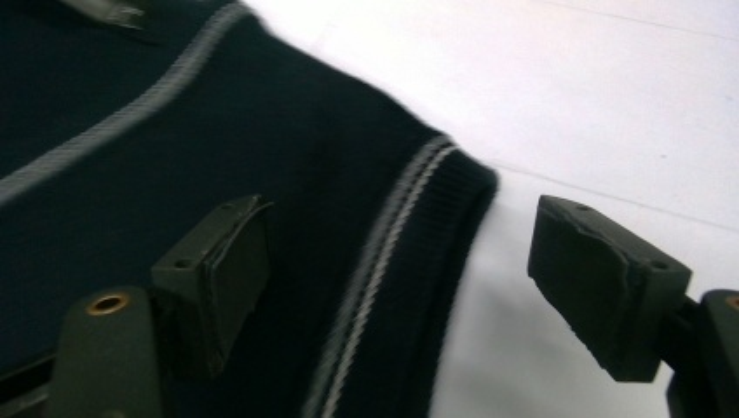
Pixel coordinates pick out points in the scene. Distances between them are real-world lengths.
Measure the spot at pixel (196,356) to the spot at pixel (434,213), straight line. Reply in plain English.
Looks like 7.4 centimeters.

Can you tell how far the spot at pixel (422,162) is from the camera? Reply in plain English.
About 10.9 centimeters from the camera.

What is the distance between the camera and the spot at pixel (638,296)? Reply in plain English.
Depth: 6.5 centimeters.

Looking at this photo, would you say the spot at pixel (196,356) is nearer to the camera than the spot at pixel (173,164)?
Yes

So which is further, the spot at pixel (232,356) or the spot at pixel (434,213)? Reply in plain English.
Looks like the spot at pixel (434,213).

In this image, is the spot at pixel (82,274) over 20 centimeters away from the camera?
No

